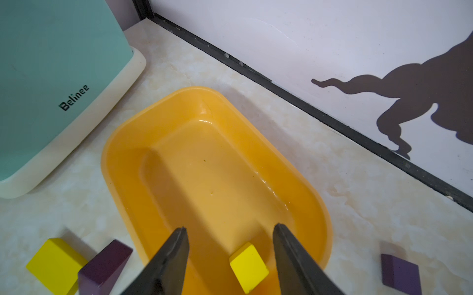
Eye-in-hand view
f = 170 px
Find the gripper displacement, left-right and up-down in the camera view, that aligns it with the yellow block at [56, 263]. I need it in centimetres. Round it.

left: 19, then down: 11

